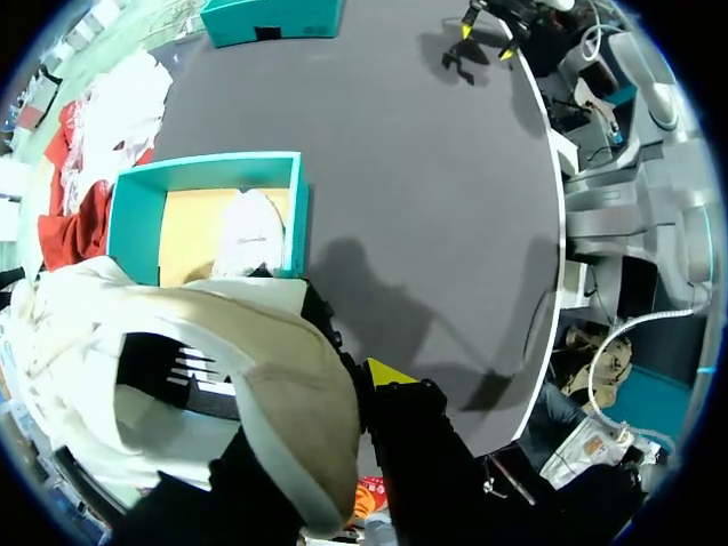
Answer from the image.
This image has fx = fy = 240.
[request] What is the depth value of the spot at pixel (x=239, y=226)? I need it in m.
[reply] 0.295 meters
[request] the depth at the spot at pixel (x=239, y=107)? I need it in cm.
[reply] 33.9 centimeters
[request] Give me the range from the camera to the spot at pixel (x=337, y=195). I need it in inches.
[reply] 15.1 inches
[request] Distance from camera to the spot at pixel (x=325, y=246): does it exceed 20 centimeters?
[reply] yep
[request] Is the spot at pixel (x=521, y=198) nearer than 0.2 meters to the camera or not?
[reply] nope
